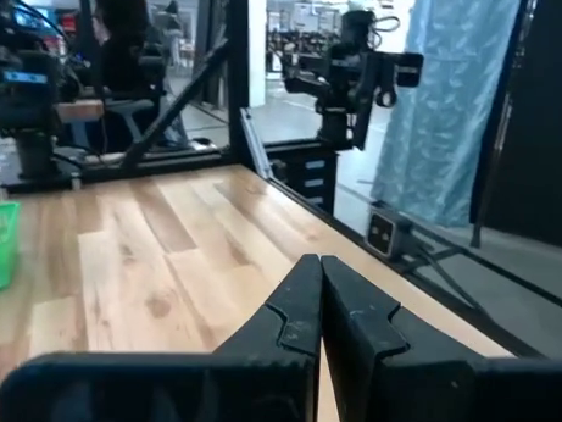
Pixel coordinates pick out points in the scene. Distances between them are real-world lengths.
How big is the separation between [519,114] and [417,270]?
2180mm

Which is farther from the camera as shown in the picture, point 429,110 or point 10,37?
point 429,110

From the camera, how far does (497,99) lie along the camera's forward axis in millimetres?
2272

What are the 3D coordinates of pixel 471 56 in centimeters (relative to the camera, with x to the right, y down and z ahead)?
(107.8, -87.5, 221.8)

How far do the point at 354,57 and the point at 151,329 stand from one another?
2.123 feet

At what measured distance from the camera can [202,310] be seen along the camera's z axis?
0.385 m

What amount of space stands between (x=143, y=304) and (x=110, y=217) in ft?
0.746

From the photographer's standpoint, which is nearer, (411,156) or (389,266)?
(389,266)

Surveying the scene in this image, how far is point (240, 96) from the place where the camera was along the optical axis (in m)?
0.774

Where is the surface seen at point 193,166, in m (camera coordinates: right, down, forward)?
(-0.176, -0.089, 0.792)

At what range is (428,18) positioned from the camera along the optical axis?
89.98 inches

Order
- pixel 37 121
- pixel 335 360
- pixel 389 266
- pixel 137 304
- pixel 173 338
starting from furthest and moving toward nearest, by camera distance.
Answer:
1. pixel 37 121
2. pixel 389 266
3. pixel 137 304
4. pixel 173 338
5. pixel 335 360

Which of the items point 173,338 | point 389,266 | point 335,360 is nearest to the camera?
point 335,360

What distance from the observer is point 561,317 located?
1.702 metres

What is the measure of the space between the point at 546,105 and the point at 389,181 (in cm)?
96.4

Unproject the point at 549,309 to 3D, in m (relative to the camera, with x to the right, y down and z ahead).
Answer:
(1.210, 0.443, 1.756)

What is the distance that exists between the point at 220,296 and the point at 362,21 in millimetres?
609

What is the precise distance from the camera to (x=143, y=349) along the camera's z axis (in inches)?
13.21

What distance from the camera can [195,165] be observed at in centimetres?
79.2

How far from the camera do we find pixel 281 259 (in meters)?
0.475

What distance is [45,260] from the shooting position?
0.461 meters

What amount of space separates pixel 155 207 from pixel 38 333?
0.283 metres
